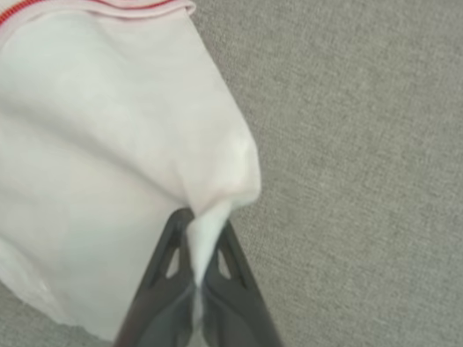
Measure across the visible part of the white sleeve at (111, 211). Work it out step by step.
Actual size ≈ 12.5 cm
Opposite edges: (91, 333), (144, 21)
Apparent size = √((144 − 91)² + (333 − 21)²) = 316 px
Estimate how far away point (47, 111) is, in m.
0.151
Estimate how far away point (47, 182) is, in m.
0.156
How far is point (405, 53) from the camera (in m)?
0.204
